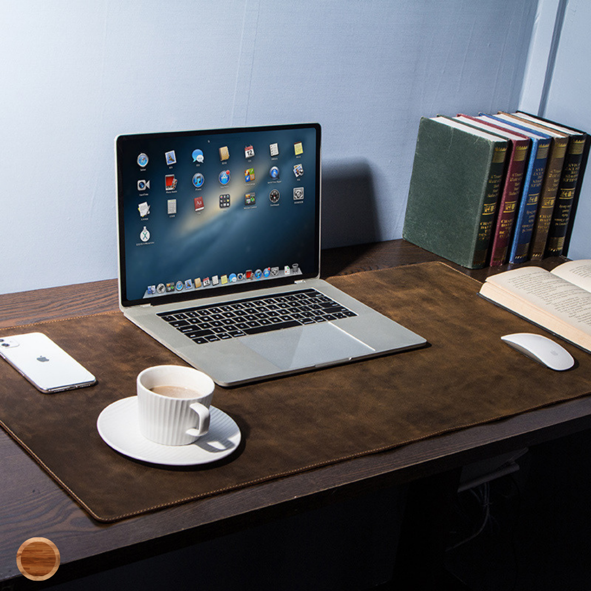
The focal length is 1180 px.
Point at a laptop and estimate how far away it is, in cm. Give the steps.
Pixel: (236, 253)
Opposite edges: (137, 135), (330, 364)
Size in the image = √((330 - 137)² + (364 - 135)²) = 299 px
Actual size ≈ 38.7 cm
Distance = focal length × actual size / size in the image = 1180 × 38.7 / 299 = 152.7 cm
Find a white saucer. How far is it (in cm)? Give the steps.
Pixel: (167, 455)
Opposite edges: (96, 427), (237, 447)
Size in the image = √((237 - 96)² + (447 - 427)²) = 142 px
Actual size ≈ 15.2 cm
Distance = focal length × actual size / size in the image = 1180 × 15.2 / 142 = 126.3 cm
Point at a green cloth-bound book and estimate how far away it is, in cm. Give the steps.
Pixel: (455, 190)
Opposite edges: (451, 260), (458, 122)
Size in the image = √((458 - 451)² + (260 - 122)²) = 138 px
Actual size ≈ 21.2 cm
Distance = focal length × actual size / size in the image = 1180 × 21.2 / 138 = 181.3 cm
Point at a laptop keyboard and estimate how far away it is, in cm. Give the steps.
Pixel: (254, 316)
Opposite edges: (158, 316), (353, 312)
Size in the image = √((353 - 158)² + (316 - 312)²) = 195 px
Actual size ≈ 25.1 cm
Distance = focal length × actual size / size in the image = 1180 × 25.1 / 195 = 151.9 cm
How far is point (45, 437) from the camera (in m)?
1.260
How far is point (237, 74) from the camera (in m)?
1.637
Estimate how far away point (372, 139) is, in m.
1.820
